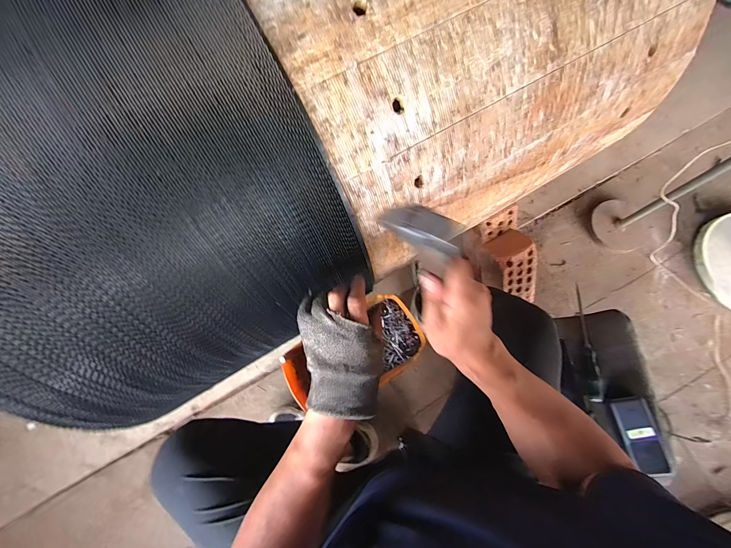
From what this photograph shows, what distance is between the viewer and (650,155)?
1.05 m

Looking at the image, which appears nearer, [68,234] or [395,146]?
[68,234]

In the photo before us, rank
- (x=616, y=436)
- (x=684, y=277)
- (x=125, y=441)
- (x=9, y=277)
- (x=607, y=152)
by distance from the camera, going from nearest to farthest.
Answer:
(x=9, y=277) < (x=616, y=436) < (x=125, y=441) < (x=684, y=277) < (x=607, y=152)

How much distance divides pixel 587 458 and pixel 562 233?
822 millimetres

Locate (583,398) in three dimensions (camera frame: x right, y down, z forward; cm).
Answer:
(41.7, 23.9, 61.5)

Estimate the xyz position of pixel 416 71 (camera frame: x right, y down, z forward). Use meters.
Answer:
(0.056, -0.222, 0.351)

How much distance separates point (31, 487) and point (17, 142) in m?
1.04

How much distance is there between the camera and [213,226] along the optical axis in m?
0.33

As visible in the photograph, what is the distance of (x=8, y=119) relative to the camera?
10.71 inches

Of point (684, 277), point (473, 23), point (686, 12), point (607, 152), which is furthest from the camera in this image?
point (607, 152)

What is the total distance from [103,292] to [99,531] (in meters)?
0.91

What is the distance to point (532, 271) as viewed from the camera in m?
0.82

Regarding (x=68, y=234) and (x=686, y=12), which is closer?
(x=68, y=234)

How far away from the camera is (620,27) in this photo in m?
0.42

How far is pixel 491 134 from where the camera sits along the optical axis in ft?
1.38

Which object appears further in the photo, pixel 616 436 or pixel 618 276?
pixel 618 276

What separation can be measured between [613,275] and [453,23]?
92.7 cm

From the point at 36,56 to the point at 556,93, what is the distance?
564 mm

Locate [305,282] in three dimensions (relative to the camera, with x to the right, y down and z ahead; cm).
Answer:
(-7.8, 1.1, 41.7)

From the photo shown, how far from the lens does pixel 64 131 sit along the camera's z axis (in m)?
0.28

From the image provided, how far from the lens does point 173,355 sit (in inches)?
15.57

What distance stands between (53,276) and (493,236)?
798 millimetres

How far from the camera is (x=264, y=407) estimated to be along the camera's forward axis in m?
0.90
